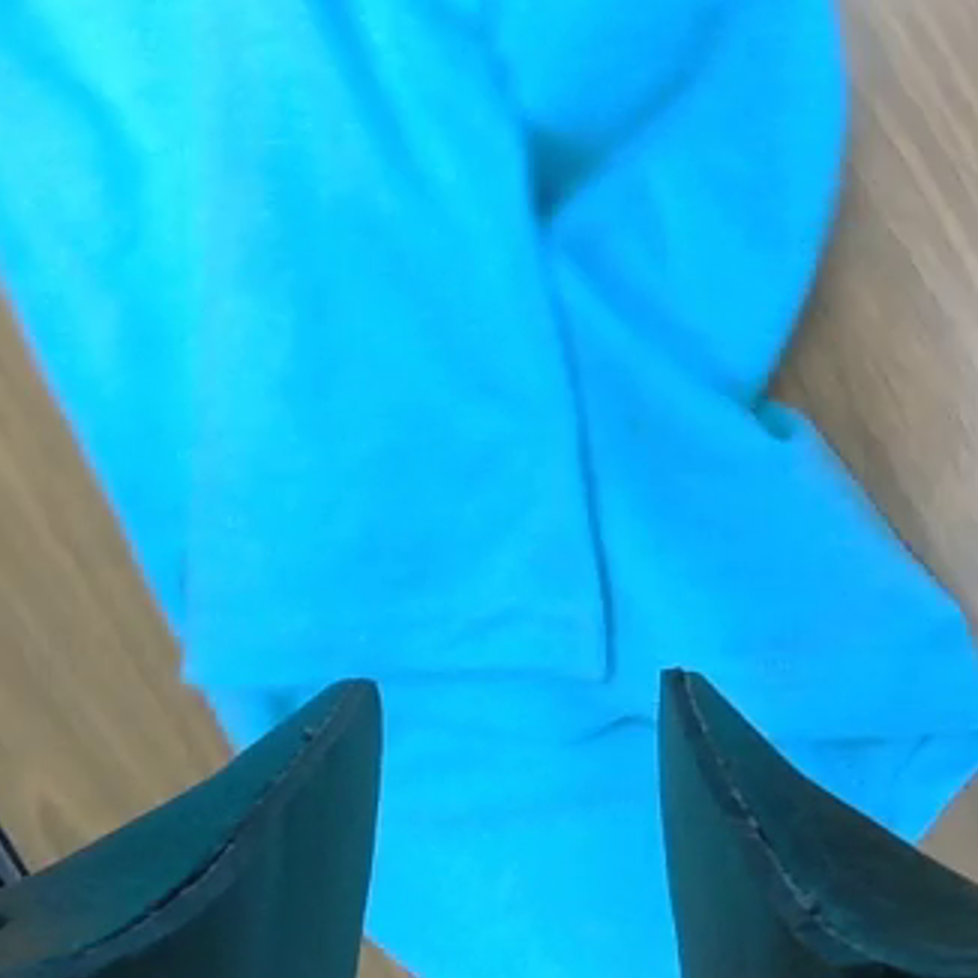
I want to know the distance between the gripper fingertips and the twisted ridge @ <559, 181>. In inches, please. roughly 4.7 in
